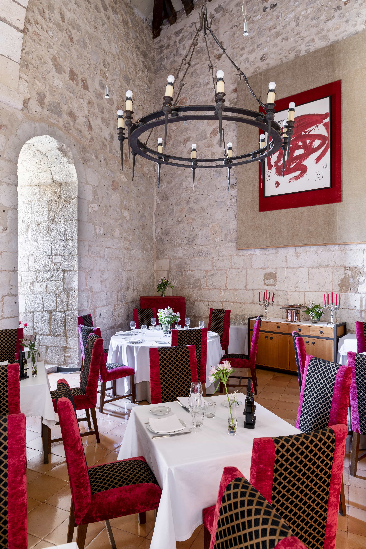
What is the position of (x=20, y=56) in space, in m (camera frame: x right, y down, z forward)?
(-2.14, -2.87, 4.46)

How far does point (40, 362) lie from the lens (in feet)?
11.1

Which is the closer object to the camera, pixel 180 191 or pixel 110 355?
pixel 110 355

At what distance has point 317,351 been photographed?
16.6 feet

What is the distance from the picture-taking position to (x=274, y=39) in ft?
19.9

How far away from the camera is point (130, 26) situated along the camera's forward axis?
22.7ft

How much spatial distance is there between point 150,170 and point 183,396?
5938mm

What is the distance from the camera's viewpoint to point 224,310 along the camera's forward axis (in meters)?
5.21

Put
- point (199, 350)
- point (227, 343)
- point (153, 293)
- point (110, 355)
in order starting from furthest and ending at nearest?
point (153, 293), point (227, 343), point (110, 355), point (199, 350)

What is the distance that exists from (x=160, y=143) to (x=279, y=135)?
164 cm

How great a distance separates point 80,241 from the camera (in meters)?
5.57

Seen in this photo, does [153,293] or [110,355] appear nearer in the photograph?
[110,355]

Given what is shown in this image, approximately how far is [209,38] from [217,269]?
4790 millimetres

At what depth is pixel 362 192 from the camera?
16.5 ft

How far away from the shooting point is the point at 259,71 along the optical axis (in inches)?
244

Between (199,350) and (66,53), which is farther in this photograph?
(66,53)

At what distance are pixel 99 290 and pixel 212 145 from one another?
367 centimetres

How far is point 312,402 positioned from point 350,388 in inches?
12.2

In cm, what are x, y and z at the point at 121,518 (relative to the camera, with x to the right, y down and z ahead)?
(-40, 160, 222)

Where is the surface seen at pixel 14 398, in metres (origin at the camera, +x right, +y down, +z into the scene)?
(-1.07, 0.79, 2.15)

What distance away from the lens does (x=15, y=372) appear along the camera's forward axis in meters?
2.19

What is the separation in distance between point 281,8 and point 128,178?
4053mm

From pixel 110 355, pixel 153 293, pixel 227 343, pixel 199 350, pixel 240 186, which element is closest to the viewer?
pixel 199 350
